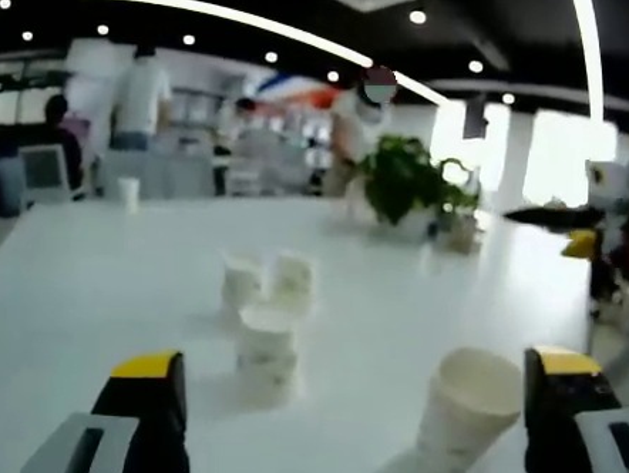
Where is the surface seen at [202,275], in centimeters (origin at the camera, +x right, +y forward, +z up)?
(-19.1, 49.1, -6.7)

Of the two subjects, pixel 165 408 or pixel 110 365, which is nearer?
pixel 165 408

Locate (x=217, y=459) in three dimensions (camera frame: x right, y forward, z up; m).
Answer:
(-0.081, 0.181, -0.172)

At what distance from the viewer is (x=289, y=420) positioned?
23.5 cm

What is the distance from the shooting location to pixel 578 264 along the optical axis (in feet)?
2.763

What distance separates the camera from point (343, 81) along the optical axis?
5651mm

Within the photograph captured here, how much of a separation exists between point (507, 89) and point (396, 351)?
499.2 cm

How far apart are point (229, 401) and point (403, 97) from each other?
649.0cm

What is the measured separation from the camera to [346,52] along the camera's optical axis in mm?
3728

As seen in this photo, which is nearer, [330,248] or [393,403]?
[393,403]

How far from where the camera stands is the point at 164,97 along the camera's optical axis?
6.651ft

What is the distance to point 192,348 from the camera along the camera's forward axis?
0.309m

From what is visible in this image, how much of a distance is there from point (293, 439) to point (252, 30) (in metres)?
5.643

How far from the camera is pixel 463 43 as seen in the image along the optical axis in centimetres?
309.4

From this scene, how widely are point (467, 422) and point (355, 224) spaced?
0.872 m

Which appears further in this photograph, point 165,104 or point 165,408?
point 165,104

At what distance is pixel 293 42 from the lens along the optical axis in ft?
15.075

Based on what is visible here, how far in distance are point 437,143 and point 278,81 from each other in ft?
11.004

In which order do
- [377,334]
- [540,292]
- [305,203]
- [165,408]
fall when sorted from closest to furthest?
[165,408], [377,334], [540,292], [305,203]

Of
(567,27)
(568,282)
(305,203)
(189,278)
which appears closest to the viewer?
(189,278)

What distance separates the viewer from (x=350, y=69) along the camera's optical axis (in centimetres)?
552.2

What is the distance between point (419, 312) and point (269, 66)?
232.60 inches

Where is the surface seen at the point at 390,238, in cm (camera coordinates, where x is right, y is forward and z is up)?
(22.5, 88.0, -0.7)
